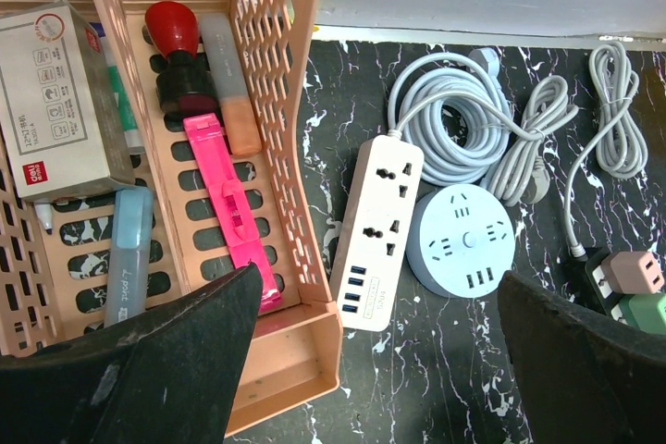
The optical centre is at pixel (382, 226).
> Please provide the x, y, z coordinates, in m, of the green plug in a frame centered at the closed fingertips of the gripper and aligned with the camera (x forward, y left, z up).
[0.262, -0.284, -0.075]
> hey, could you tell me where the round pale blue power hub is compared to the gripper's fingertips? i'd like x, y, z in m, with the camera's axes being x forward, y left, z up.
[0.223, -0.077, 0.009]
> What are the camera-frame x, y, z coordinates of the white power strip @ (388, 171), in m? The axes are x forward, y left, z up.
[0.330, -0.005, 0.045]
